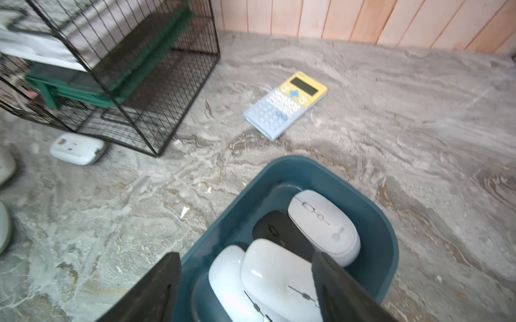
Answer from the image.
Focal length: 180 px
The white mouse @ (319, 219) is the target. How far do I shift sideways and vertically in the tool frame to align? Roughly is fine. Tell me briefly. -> You'd move 9 centimetres to the right and 9 centimetres down.
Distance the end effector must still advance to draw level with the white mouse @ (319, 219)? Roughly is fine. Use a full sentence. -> The remaining forward travel before the fingers are even with the white mouse @ (319, 219) is 12 centimetres.
